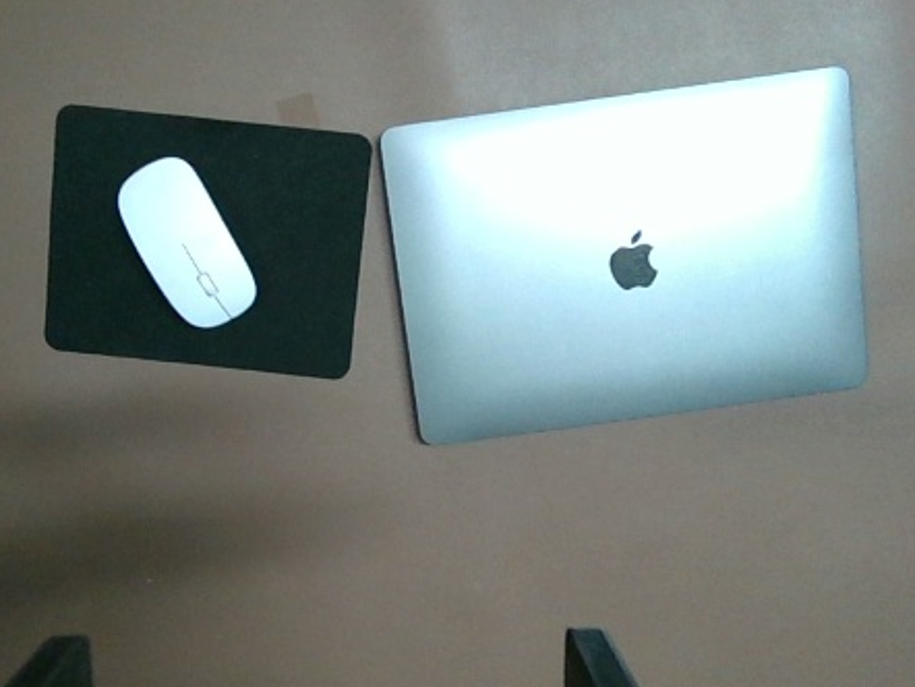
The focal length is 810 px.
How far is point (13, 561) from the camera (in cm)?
55.8
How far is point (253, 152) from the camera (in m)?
0.520
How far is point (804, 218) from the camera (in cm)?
52.2
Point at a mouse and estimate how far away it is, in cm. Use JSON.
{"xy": [185, 245], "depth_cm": 50.7}
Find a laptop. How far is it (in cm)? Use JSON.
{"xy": [628, 255], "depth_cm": 52.4}
